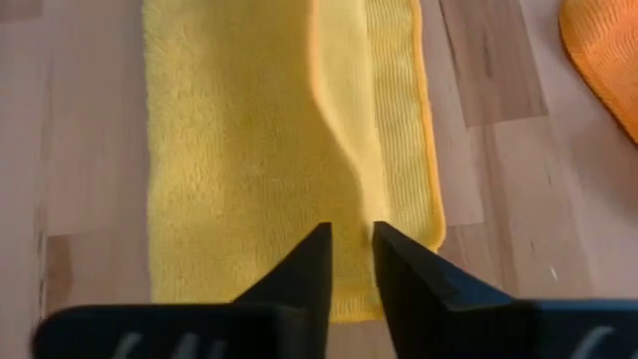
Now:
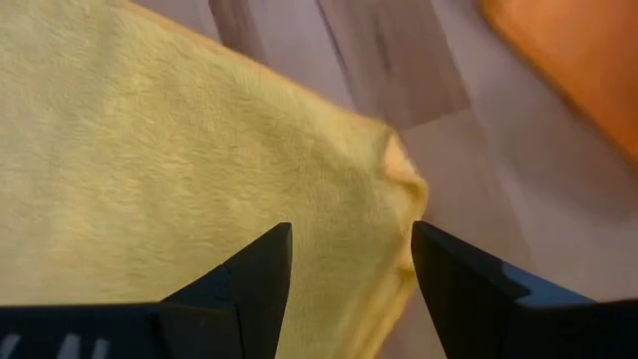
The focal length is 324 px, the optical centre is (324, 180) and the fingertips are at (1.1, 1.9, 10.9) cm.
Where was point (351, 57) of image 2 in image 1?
[462, 60]
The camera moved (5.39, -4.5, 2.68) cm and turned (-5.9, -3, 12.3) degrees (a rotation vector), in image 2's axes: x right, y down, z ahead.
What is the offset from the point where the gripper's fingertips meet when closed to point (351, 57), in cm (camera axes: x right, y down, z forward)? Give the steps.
Match in image 1: (462, 60)
Lens distortion: small
Corrected for the turn = (462, 60) rotated by (5.9, 3, -12.3) degrees = (455, -14)
Shift in x = 455 - 351 = 104 px
Pixels from centre = 455 - 324 = 131 px
Depth = (focal length × move right - pixels from centre × move ahead) / shift = (324 × 5.39 - 131 × 2.68) / 104 = (1746.36 - 351.08) / 104 = 1395.28 / 104 = 13.4 cm
Right of the camera = (x - centre x) × depth / focal length = (351 - 324) × 13.4 / 324 = 1.1 cm
Down from the camera = (y - centre y) × depth / focal length = (57 - 180) × 13.4 / 324 = -5.1 cm
From the fingertips = (right, down, depth) - fingertips = (1.1, -5.1, 13.4) - (1.1, 1.9, 10.9) = (0.0, -7.0, 2.5) cm
Between the fingers? no
